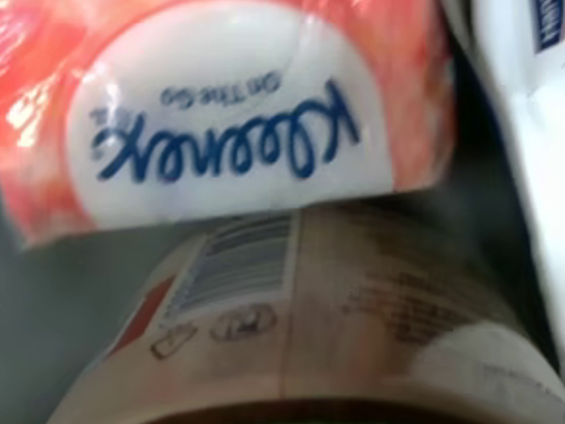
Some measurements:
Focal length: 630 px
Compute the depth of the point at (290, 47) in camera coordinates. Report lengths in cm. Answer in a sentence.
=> The depth of the point at (290, 47) is 7.2 centimeters.
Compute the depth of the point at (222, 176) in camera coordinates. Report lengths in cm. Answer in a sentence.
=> The camera sees the point at (222, 176) at a depth of 7.5 centimeters.
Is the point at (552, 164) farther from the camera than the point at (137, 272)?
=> no
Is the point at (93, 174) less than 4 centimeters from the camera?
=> no
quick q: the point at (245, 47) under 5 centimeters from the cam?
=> no
